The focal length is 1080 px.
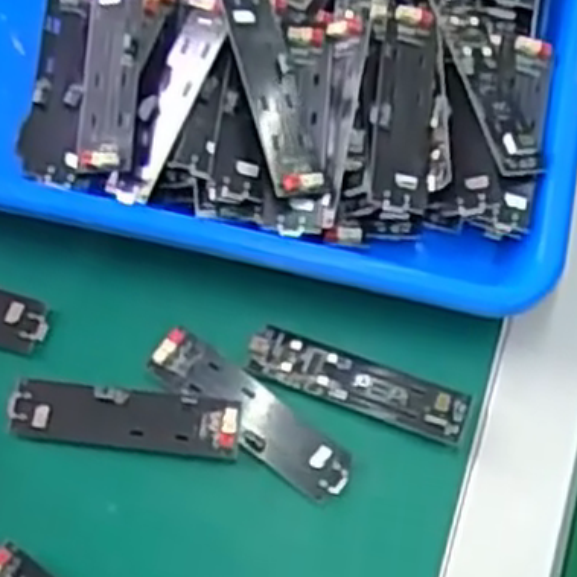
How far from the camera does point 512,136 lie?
0.45 metres

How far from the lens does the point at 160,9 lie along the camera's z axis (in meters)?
0.47

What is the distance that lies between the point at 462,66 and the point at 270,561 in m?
0.22

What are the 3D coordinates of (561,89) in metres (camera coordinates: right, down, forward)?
(0.122, -0.090, 0.484)

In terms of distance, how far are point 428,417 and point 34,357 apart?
0.16 m

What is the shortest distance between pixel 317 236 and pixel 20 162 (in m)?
0.13

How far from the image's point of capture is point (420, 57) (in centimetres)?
45.6

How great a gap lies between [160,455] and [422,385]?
109mm

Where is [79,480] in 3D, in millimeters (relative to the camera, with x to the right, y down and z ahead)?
(-82, 75, 425)

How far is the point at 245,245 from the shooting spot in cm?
43.5

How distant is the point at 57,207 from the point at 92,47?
0.07 m

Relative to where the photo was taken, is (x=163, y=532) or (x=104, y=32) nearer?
(x=163, y=532)

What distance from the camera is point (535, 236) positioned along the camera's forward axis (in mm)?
448

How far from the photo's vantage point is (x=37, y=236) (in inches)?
18.33

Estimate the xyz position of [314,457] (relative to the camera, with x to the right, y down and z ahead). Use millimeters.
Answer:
(10, 67, 428)

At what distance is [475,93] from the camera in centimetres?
45.8

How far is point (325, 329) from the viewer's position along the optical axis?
1.473ft

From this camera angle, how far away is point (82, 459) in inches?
16.86

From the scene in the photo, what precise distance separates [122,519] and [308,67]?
7.85 inches
